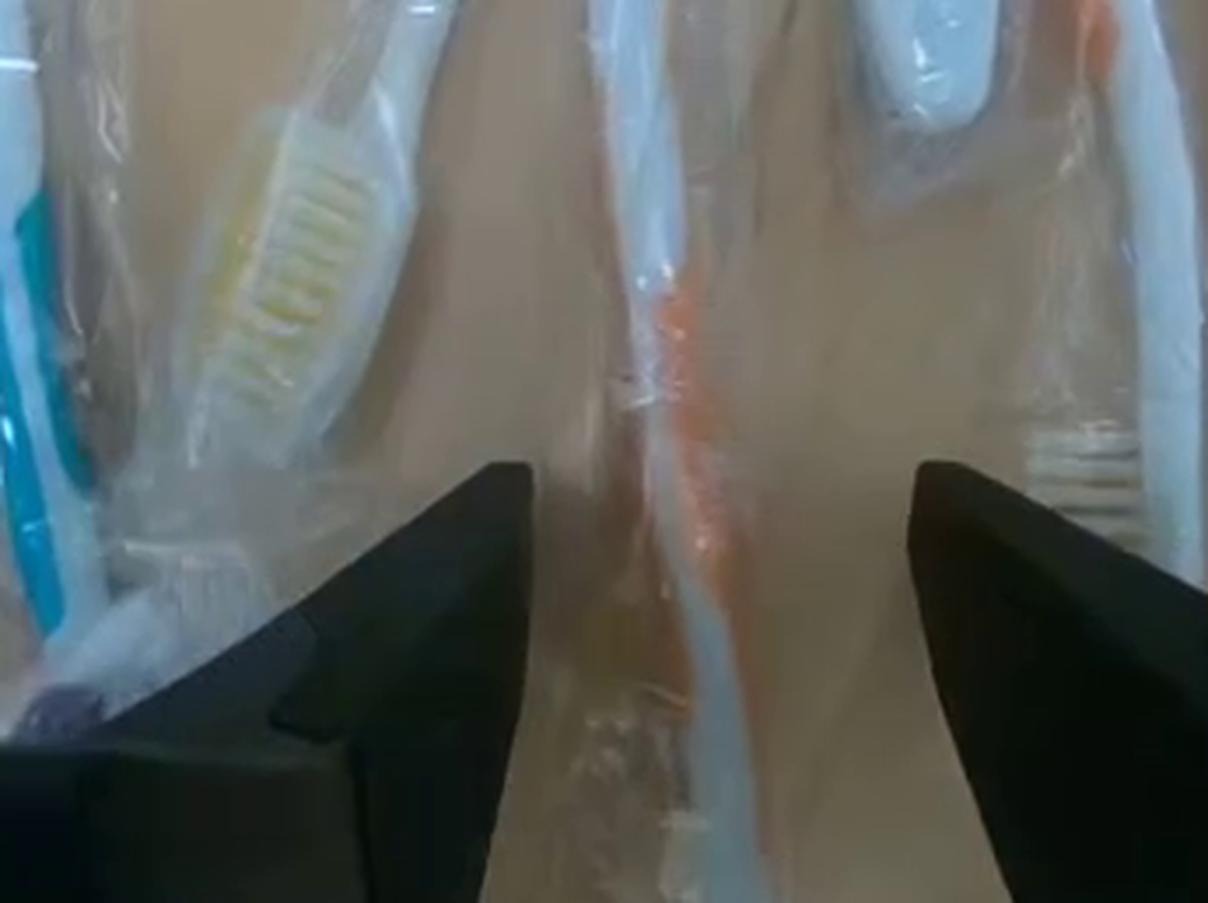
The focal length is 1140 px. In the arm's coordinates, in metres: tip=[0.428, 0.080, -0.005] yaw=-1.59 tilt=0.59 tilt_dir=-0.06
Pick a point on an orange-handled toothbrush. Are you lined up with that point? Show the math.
Orange-handled toothbrush: at (649, 288)
Going straight down, the gripper lands at: (739, 497)
Error right in the image ≈ -0.008 m
Error up in the image ≈ 0.021 m
Image right, in the arm's axes = (cos(yaw), sin(yaw)) = (cos(-1.59), sin(-1.59)) = (-0.019, -1.000)
Image up, in the arm's axes = (-sin(yaw), cos(yaw)) = (1.000, -0.019)
Move = error right × image right + error up × image up = -0.008 × (-0.019, -1.000) + 0.021 × (1.000, -0.019) = (0.021, 0.008) m
New position = tip + move = (0.428, 0.080) + (0.021, 0.008) = (0.449, 0.088) m
Length of the move = √(0.021² + 0.008²) = 0.022 m
Lined up (within 0.02 m)? 0.022 ≥ 0.02, so no
